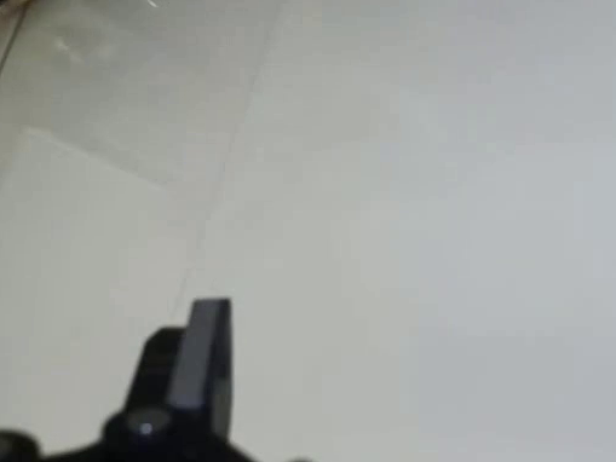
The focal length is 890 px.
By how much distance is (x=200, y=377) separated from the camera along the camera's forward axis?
0.418 ft

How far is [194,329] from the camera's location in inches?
5.72

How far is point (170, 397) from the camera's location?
0.123m

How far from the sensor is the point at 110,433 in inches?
4.48
